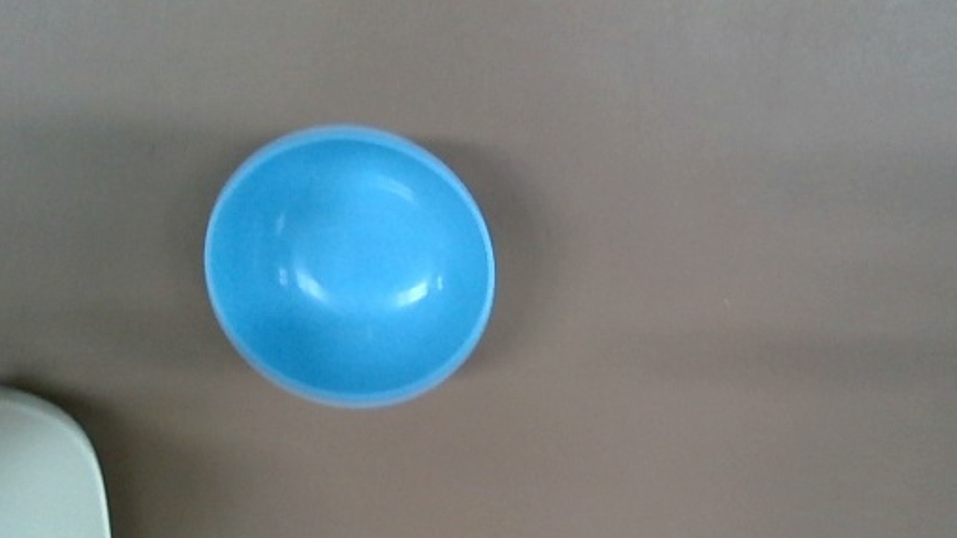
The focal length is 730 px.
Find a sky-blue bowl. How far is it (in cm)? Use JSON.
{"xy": [350, 260], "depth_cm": 38.6}
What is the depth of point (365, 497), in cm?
44.9
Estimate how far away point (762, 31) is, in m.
0.374
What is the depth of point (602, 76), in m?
0.376
